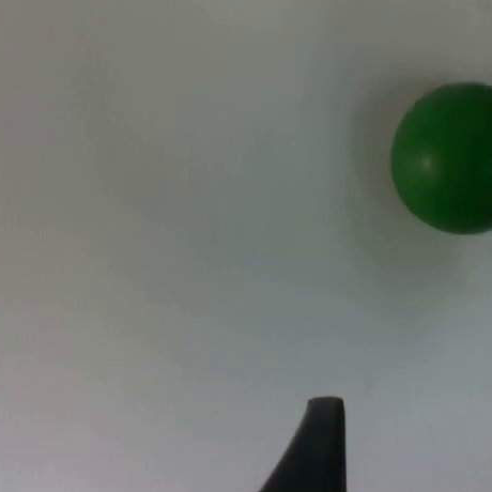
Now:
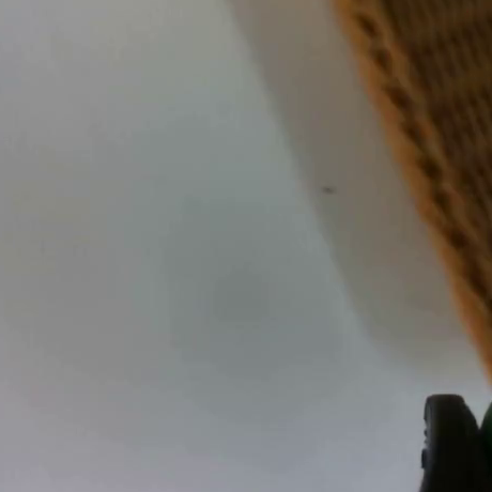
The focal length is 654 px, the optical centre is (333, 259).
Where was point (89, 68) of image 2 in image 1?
out of view
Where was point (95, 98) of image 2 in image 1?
out of view
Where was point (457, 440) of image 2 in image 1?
on the gripper
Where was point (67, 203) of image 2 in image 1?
out of view
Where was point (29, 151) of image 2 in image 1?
out of view
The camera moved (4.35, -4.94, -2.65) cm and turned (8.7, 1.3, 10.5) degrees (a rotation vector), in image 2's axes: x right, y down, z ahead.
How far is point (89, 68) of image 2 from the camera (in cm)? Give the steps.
Same point in image 1: out of view, so can't triangulate
Estimated depth ≈ 24.4 cm
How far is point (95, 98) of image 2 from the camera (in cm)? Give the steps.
Same point in image 1: out of view, so can't triangulate
Estimated depth ≈ 24.4 cm
